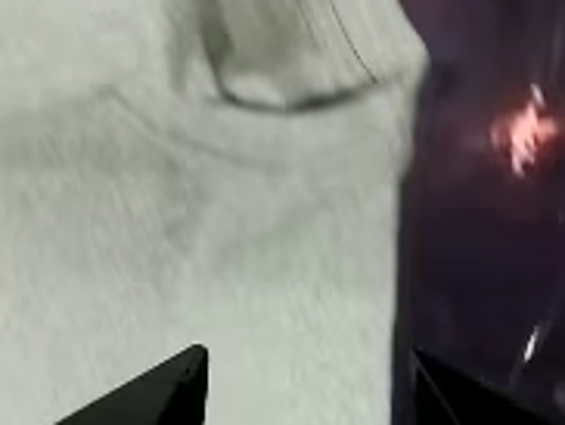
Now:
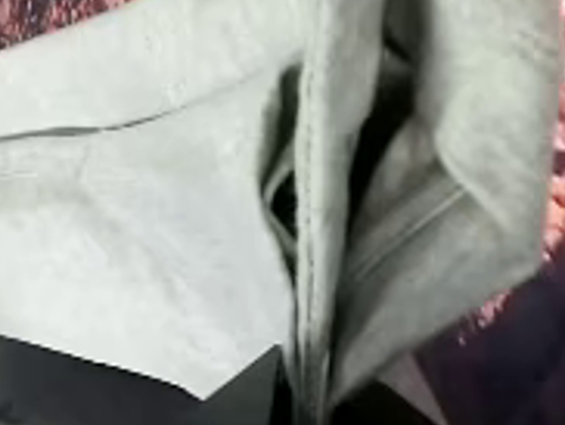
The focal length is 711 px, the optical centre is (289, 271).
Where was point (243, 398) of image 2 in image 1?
on the gripper
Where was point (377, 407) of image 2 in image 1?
on the gripper
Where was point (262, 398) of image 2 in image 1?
on the gripper
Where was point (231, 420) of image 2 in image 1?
on the gripper
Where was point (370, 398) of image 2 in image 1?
on the gripper
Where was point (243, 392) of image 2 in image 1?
on the gripper
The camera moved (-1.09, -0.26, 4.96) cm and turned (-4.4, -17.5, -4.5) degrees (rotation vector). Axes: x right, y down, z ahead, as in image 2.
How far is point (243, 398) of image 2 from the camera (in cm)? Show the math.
Same point in image 1: it moves with the camera, so can't triangulate
Depth by eye ≈ 13.1 cm
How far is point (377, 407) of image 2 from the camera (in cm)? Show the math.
Same point in image 1: it moves with the camera, so can't triangulate
Depth by eye ≈ 12.7 cm
